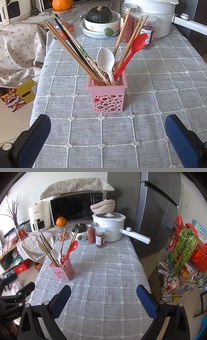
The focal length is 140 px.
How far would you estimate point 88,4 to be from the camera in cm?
63.4

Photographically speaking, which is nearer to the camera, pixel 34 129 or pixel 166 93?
pixel 34 129

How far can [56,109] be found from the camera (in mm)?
348

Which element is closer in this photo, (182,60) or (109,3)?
(182,60)

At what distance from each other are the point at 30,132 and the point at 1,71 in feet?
2.21

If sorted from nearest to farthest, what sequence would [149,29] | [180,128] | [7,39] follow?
[180,128]
[149,29]
[7,39]

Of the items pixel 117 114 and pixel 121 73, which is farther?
pixel 117 114

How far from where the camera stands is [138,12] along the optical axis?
473 millimetres

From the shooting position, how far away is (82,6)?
625mm

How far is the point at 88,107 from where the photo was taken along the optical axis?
353 millimetres

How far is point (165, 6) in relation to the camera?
42.9cm

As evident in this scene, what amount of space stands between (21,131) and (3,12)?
56.5cm

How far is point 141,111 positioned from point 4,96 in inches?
25.31

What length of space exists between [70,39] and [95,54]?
9.27 inches

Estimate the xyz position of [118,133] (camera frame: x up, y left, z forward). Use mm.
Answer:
(-110, -32, 302)

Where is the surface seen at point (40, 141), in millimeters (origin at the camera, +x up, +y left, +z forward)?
(-41, 45, 89)

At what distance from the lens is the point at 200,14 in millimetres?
556

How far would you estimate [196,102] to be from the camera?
0.34 m

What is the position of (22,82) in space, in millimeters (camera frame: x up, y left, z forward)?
(4, 417, 658)

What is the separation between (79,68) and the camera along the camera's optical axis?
0.44 m

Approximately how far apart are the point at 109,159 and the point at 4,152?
242 mm

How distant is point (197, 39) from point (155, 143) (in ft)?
2.49

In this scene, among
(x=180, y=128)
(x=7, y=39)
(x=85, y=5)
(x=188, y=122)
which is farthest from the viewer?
(x=85, y=5)
